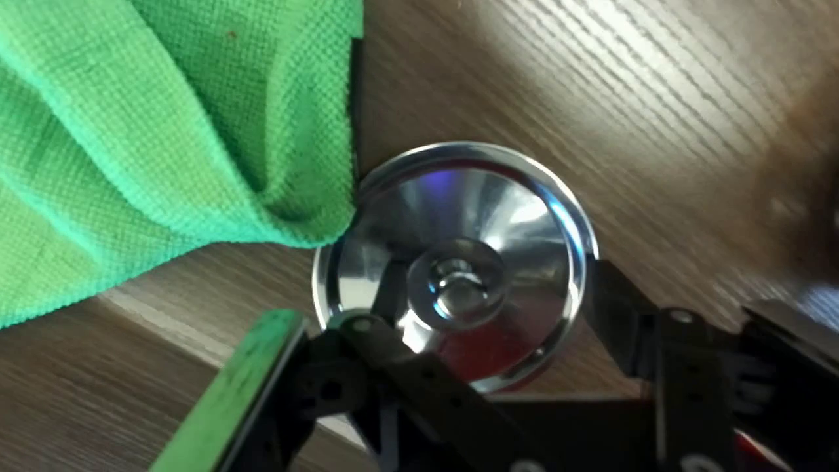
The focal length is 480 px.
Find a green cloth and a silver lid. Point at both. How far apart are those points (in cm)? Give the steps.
Green cloth: at (175, 151), depth ≈ 13.0 cm
Silver lid: at (470, 218), depth ≈ 16.0 cm
Difference in the image plane ≈ 8.4 cm
Depth difference = 16.0 - 13.0 = 3.0 cm
Distance = √(difference in the image plane² + depth difference²) = √(8.4² + 3.0²) = 8.9 cm
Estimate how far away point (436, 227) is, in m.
0.160
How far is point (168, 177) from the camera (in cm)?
13.1
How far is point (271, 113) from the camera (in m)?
0.133
